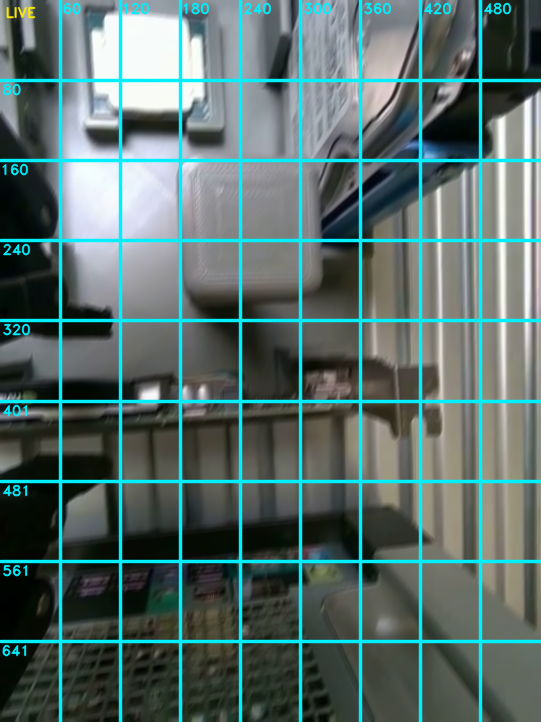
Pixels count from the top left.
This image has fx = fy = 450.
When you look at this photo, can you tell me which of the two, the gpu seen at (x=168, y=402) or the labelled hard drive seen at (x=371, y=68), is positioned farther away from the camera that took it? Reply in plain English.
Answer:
I'd go with the gpu.
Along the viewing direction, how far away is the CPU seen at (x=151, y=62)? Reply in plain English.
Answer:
20.2 cm from the camera.
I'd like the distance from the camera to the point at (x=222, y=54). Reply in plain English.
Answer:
Close to 22.1 cm.
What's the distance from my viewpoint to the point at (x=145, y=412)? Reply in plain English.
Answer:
Approximately 15.0 cm.
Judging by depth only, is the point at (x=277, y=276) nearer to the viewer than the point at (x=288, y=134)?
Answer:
Yes.
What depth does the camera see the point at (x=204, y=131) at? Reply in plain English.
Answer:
I'd estimate 21.3 cm.
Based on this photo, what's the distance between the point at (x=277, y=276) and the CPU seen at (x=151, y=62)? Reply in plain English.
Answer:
I get 17.5 cm.
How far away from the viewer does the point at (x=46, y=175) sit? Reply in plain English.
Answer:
The camera is 21.1 cm from the point at (x=46, y=175).
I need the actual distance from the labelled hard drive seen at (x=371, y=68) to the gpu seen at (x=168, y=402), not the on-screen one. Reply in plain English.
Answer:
11.7 cm or so.
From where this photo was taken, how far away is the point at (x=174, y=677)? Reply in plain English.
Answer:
I'd say 14.5 cm.
